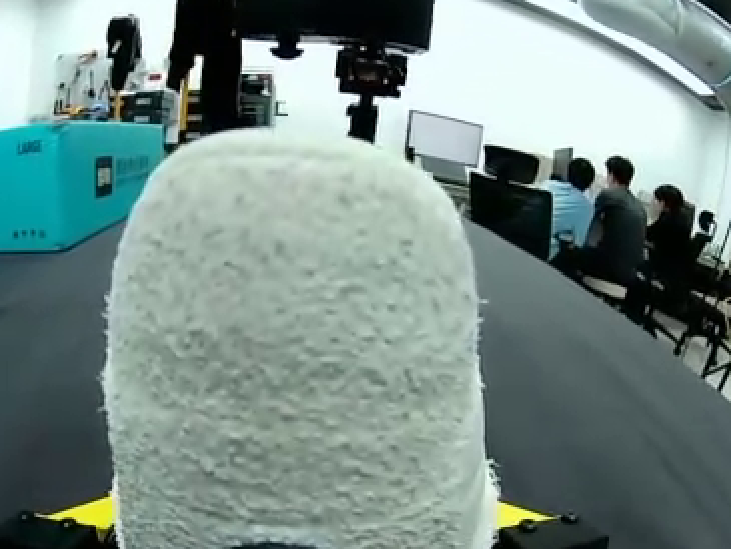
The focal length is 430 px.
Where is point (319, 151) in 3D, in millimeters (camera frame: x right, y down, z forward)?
(-6, -17, 57)

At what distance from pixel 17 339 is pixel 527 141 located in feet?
12.33

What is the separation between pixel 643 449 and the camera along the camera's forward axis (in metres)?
0.20

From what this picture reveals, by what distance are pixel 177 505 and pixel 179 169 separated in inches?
1.99

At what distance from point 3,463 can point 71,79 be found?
383.8 centimetres

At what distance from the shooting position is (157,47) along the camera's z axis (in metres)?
2.74

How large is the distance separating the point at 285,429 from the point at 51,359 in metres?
0.23

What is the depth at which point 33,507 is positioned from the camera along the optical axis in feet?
0.34

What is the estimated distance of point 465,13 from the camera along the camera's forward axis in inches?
118.27

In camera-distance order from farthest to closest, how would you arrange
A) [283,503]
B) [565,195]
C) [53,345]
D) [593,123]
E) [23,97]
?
[593,123]
[23,97]
[565,195]
[53,345]
[283,503]

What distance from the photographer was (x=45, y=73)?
2588 millimetres

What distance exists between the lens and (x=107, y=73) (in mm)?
2711

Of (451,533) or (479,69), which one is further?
(479,69)

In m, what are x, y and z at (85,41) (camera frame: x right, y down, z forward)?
(-2.213, -2.105, 2.602)

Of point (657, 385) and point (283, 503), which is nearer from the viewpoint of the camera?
point (283, 503)

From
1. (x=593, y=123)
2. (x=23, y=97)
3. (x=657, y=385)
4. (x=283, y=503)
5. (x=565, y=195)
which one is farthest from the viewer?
(x=593, y=123)

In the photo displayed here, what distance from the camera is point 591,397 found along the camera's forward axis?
259mm

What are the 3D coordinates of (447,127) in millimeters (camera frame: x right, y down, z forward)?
(662, -1155, 3142)

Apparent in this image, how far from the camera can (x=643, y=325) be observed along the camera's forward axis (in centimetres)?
285.6

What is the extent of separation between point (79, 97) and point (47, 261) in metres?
3.42

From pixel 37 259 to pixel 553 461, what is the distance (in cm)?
51.5

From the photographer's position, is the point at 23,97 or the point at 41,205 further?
the point at 23,97

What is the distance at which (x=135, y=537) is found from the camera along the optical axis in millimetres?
52
